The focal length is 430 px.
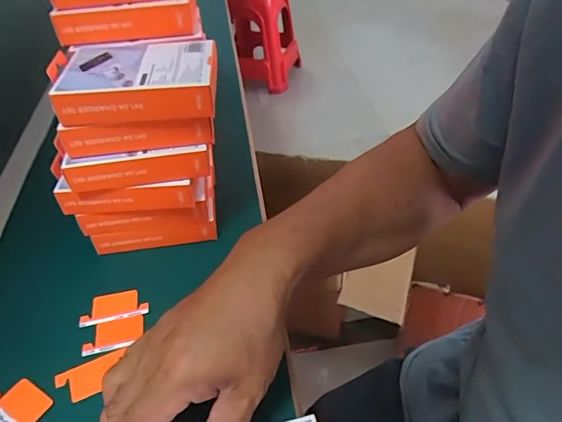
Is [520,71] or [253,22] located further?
[253,22]

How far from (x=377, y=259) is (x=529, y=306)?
12.5cm

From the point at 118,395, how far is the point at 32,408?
0.113 meters

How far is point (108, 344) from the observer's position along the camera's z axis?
0.383m

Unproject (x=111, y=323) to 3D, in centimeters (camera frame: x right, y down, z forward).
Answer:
(-15.4, 10.2, 39.4)

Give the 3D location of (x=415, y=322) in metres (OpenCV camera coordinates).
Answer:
(0.269, 0.223, 0.878)

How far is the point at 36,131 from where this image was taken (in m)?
0.622

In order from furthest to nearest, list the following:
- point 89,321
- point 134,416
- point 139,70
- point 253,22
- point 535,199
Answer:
point 253,22 → point 89,321 → point 139,70 → point 535,199 → point 134,416

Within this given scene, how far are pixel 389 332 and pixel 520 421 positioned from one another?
97.4 centimetres

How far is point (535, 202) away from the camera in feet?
0.946

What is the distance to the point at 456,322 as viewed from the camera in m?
0.852

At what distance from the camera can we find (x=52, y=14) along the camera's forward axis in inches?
15.19

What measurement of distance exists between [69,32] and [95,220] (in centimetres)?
17.8

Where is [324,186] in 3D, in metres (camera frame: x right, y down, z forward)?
(0.038, -0.021, 0.380)

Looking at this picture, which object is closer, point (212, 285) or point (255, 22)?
point (212, 285)

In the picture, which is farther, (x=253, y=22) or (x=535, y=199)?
(x=253, y=22)

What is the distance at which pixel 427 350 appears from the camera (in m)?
0.491

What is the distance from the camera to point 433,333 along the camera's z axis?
0.868m

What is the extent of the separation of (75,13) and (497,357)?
45.2cm

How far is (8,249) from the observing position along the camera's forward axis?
0.478 metres

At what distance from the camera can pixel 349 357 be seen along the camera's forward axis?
120.8cm

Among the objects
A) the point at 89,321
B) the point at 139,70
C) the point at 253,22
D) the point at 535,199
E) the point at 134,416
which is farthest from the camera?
the point at 253,22

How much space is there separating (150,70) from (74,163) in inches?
4.16
